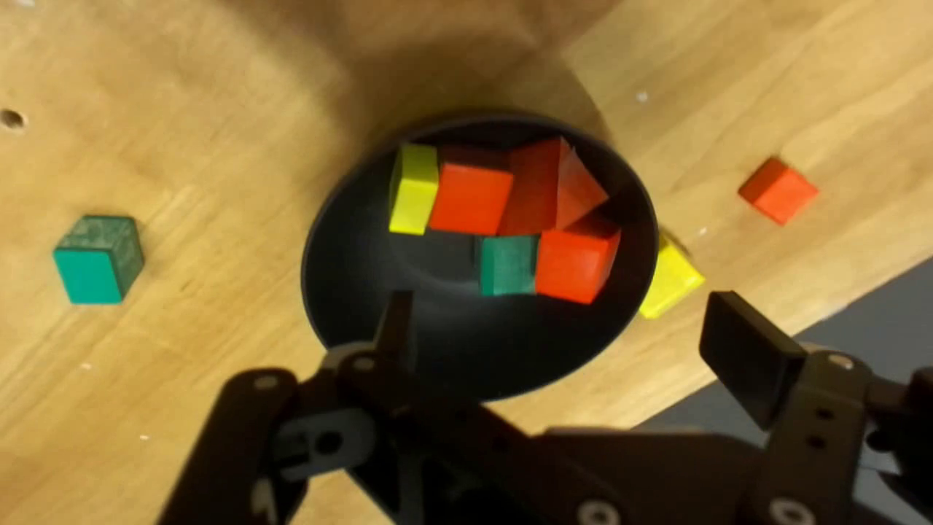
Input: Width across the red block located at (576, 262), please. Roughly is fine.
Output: approx. 4 cm
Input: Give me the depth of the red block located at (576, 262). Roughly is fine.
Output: approx. 27 cm
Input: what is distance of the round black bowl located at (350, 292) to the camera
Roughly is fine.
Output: approx. 29 cm
